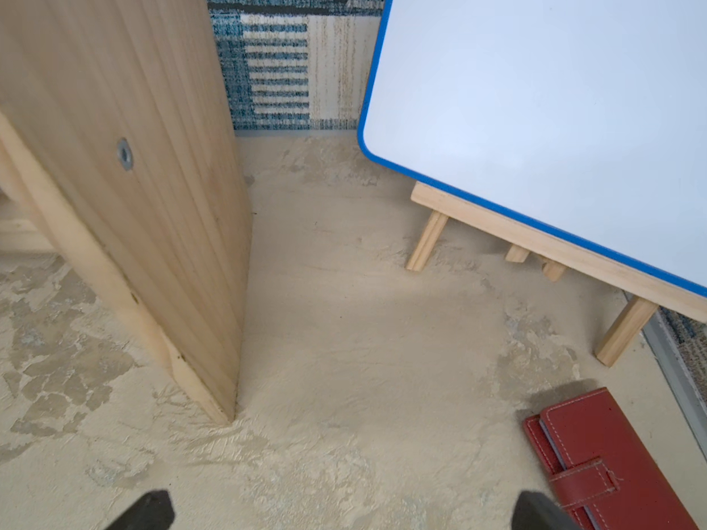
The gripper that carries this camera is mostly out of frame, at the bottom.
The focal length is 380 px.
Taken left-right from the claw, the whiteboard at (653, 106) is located 0.19 m to the right.
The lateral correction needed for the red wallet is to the right.
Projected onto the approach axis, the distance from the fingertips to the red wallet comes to 0.12 m.
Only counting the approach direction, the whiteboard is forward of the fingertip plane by 0.20 m.
